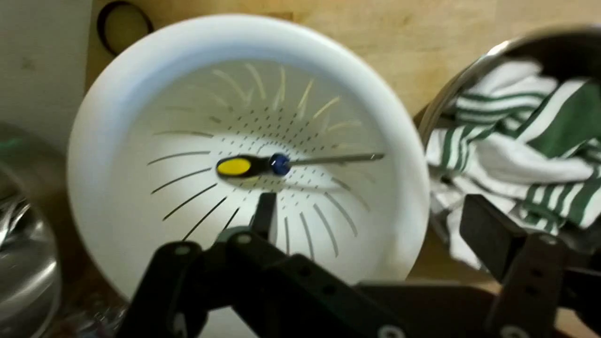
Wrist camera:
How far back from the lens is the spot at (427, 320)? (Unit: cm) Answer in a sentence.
The spot at (427, 320) is at a depth of 8.3 centimeters.

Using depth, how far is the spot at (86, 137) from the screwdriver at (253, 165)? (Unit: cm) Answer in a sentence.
The estimated distance from the screwdriver at (253, 165) to the spot at (86, 137) is 14.1 centimeters.

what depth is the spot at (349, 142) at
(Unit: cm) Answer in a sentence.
Looking through the camera, the spot at (349, 142) is about 32.4 centimeters away.

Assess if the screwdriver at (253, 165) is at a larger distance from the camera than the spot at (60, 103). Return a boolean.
false

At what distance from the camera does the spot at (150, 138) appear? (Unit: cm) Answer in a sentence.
From where the picture was taken, the spot at (150, 138) is about 30.9 centimeters away.

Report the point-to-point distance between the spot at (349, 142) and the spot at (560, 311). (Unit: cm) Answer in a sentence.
Taking depth into account, the spot at (349, 142) and the spot at (560, 311) are 36.1 centimeters apart.

